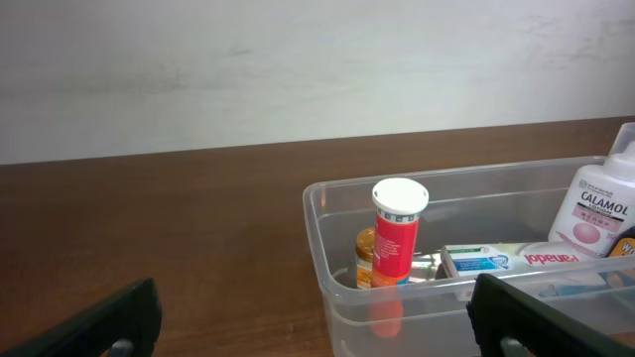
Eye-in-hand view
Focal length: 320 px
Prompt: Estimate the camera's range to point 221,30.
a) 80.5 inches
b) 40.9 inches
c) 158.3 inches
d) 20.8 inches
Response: d)

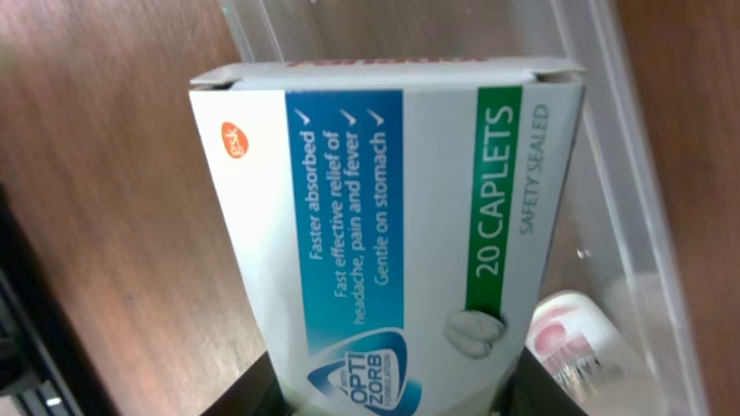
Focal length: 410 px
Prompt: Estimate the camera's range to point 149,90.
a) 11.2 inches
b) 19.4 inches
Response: a)

